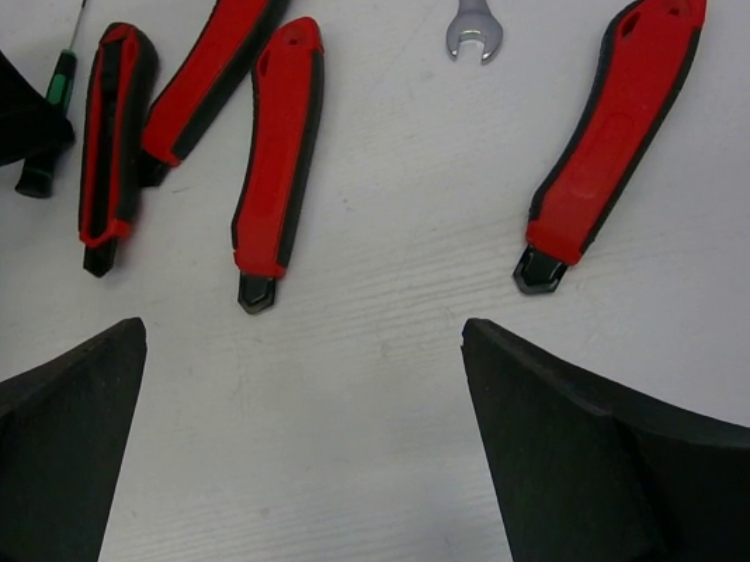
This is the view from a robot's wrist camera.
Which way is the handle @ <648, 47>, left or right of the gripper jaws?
Right.
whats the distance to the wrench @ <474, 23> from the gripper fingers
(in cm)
22.3 cm.
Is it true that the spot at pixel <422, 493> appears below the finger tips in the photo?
Yes.
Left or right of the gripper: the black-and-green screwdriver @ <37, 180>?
Left.
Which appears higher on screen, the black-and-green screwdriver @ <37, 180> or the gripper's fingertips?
The black-and-green screwdriver @ <37, 180>.
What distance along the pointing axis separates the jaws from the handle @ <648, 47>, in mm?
152 mm.
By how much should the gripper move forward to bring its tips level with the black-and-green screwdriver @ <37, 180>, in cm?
16.5 cm.
